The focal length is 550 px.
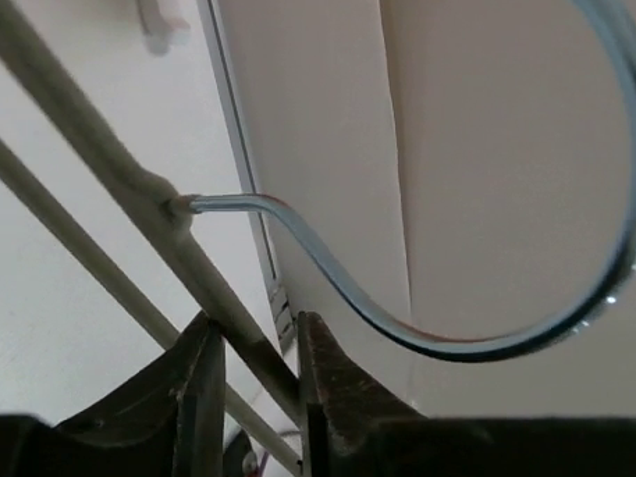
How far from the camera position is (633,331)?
66.6 cm

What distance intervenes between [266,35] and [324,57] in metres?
0.07

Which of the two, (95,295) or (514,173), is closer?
(95,295)

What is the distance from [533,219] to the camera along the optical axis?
647mm

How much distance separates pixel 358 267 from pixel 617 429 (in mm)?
688

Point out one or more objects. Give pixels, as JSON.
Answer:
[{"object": "hanger", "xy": [36, 59]}]

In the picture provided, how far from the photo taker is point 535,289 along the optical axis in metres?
0.68

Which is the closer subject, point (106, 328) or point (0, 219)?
point (0, 219)

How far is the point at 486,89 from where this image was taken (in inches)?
24.11

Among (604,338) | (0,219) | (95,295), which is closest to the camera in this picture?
(0,219)

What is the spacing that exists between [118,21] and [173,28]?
1.96 inches

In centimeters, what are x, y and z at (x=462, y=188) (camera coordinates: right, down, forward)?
(17.2, -5.9, 66.4)

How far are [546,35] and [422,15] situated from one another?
13.0 cm

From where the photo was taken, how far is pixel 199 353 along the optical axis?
10.4cm

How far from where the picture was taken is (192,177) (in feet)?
1.72

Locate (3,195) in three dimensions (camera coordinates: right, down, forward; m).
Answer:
(-0.205, -0.028, 0.344)

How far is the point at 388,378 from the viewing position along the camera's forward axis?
79.2 cm

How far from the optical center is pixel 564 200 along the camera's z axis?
0.63m
